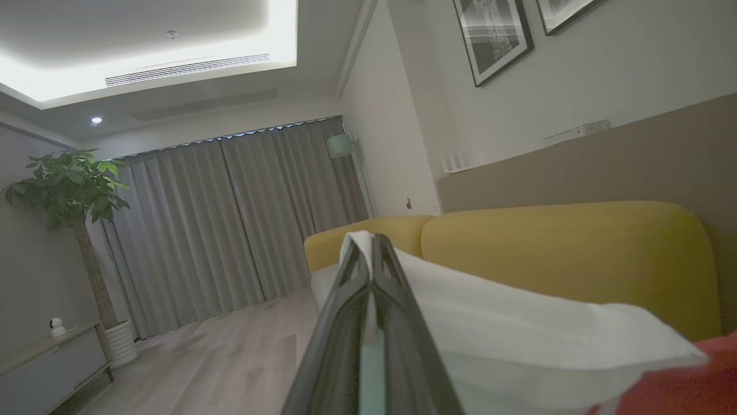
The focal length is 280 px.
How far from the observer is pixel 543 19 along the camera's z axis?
1198 mm

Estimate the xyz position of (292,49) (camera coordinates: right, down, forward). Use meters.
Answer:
(-0.738, -1.651, 2.678)

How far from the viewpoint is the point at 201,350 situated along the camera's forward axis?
2.361 metres

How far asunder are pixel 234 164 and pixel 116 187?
1181mm

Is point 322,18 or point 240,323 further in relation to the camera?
point 240,323

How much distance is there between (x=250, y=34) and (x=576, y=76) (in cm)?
247.2

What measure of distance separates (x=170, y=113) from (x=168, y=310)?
2.304 metres

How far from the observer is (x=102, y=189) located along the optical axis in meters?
2.447

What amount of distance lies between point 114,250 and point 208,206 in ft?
3.658

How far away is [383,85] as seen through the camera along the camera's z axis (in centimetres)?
236.2

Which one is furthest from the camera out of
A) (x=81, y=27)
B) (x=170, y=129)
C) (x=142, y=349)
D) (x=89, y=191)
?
(x=170, y=129)

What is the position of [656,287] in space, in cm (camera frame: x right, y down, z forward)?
(64.4, 15.2, 59.8)

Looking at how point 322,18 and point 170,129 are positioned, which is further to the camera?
point 170,129

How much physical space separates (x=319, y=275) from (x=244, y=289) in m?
1.493

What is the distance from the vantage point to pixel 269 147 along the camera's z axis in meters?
3.547

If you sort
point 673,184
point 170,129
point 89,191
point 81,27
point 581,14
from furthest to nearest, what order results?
1. point 170,129
2. point 89,191
3. point 81,27
4. point 581,14
5. point 673,184

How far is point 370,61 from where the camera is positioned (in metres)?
2.507

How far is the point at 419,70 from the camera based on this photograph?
1.986m

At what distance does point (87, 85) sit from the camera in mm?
2328

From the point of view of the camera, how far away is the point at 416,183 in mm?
2208

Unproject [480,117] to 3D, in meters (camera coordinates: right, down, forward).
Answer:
(0.706, -0.645, 1.760)

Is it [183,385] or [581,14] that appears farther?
[183,385]

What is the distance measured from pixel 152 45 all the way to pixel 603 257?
3.144 metres
